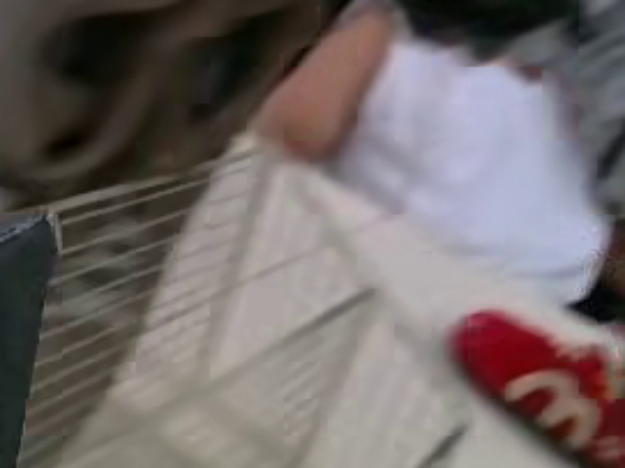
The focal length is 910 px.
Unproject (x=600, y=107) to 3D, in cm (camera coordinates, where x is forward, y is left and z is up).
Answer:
(35.5, -11.2, 5.0)

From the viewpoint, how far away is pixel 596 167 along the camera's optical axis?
14.54 inches

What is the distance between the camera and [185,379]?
54.2cm

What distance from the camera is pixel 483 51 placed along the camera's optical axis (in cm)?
31.5

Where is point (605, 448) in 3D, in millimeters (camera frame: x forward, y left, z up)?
(631, -197, -143)

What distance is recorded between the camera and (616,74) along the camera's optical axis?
1.137ft

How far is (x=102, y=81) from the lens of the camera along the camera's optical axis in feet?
0.942

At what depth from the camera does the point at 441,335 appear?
2.382 feet

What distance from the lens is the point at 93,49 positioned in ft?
0.911

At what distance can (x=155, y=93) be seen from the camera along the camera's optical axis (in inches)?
12.15

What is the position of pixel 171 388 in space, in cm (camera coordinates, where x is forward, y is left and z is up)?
(53.8, 8.2, -8.9)

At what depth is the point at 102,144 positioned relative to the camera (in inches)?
11.79
